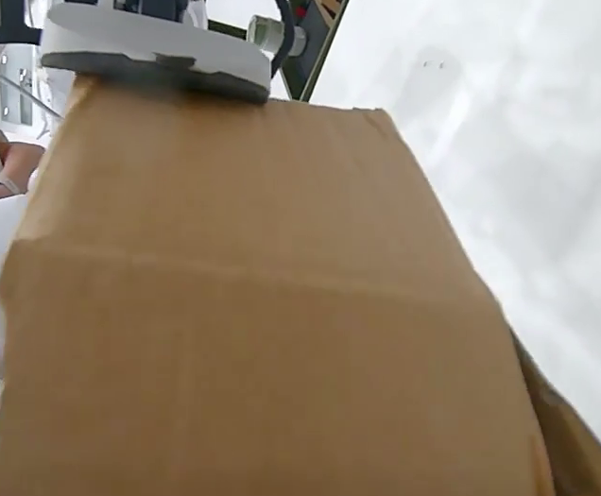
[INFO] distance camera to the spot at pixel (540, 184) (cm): 28.0
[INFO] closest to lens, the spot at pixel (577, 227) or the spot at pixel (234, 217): spot at pixel (234, 217)
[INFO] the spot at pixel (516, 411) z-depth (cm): 7.0
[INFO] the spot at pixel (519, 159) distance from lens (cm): 29.4
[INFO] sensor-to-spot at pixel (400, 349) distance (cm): 6.9
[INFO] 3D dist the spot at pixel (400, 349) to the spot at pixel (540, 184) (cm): 25.6
